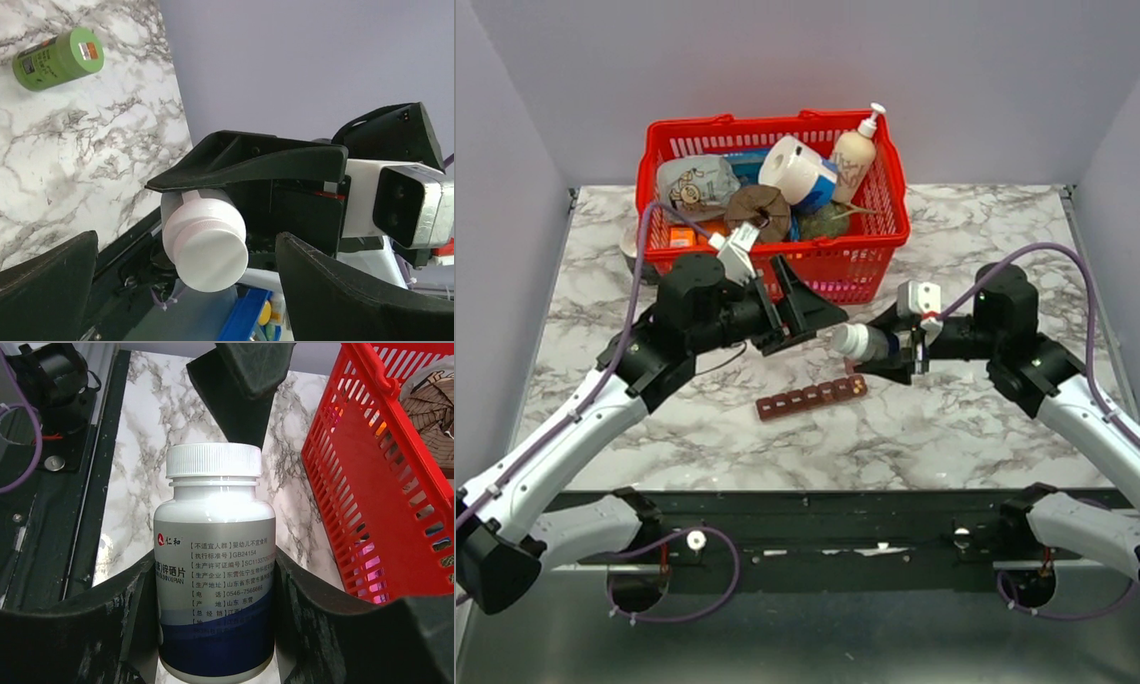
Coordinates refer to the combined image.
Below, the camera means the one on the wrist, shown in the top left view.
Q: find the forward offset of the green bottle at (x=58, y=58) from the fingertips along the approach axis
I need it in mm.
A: Around 258 mm to go.
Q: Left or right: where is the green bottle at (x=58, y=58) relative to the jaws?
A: The answer is left.
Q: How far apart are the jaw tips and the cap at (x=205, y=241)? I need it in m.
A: Estimated at 0.016 m.
